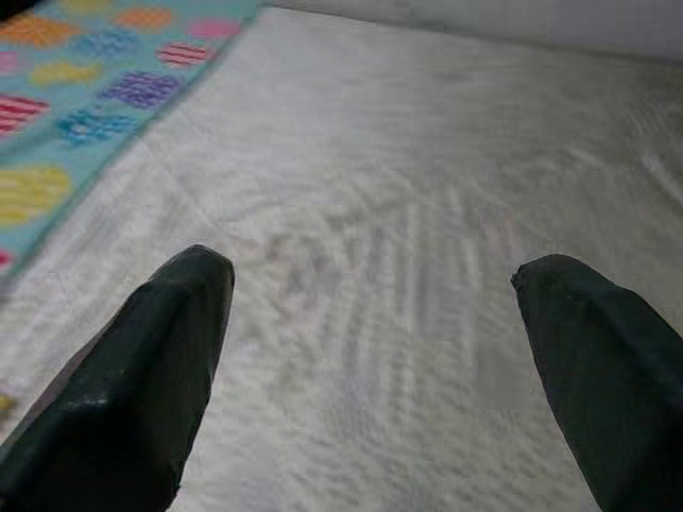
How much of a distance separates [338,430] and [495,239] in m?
0.373

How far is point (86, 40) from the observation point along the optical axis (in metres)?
0.982

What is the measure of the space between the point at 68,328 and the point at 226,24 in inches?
37.02

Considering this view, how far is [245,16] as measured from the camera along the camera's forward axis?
46.22 inches

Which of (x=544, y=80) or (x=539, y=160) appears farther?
(x=544, y=80)

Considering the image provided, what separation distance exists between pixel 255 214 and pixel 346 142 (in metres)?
0.254

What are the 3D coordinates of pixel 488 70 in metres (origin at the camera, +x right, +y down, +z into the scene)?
(0.366, -0.459, 1.093)

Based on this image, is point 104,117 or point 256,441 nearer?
point 256,441

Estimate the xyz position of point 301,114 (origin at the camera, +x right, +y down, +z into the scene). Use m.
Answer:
(-0.083, -0.271, 0.851)

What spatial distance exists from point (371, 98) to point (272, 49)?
1.049ft

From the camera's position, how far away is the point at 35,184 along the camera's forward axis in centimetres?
63.5

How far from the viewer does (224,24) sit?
3.693ft

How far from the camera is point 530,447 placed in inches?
16.90

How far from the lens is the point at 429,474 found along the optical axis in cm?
40.2

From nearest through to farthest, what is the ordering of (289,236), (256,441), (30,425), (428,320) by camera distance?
(30,425) < (256,441) < (428,320) < (289,236)

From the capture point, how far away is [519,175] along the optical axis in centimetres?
77.3

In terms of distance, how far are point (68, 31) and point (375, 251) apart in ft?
3.097

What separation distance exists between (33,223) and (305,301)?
387 mm

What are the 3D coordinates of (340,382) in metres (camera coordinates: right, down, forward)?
(-0.003, 0.138, 0.459)

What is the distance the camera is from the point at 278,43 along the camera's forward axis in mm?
1090

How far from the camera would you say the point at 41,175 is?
25.57 inches

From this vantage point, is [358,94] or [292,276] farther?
[358,94]

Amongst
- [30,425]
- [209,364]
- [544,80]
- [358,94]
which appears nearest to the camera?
[30,425]
